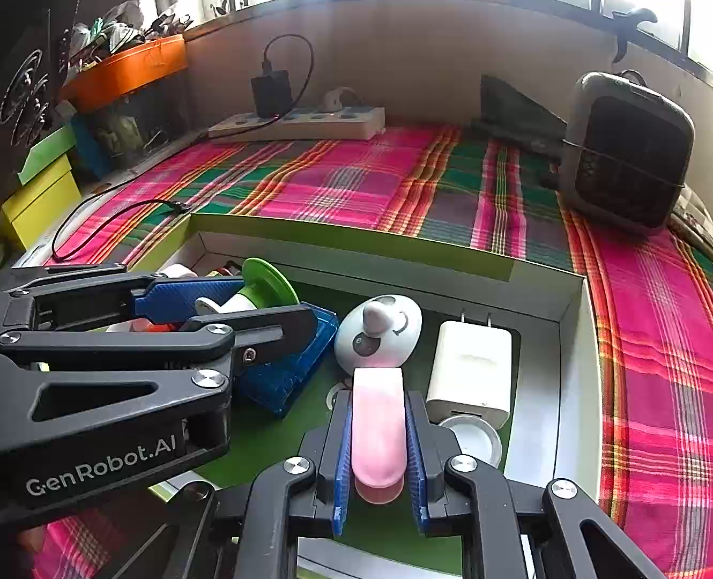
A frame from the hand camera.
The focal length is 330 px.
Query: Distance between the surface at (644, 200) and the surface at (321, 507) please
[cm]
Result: About 30.7 cm, straight-line.
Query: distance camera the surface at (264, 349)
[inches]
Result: 3.9 in or so.
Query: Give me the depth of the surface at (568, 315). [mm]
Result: Estimated at 141 mm.
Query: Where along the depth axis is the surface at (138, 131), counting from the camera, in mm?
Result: Roughly 440 mm.
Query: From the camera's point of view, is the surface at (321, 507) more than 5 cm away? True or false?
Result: True
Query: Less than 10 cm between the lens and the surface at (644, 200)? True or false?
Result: False
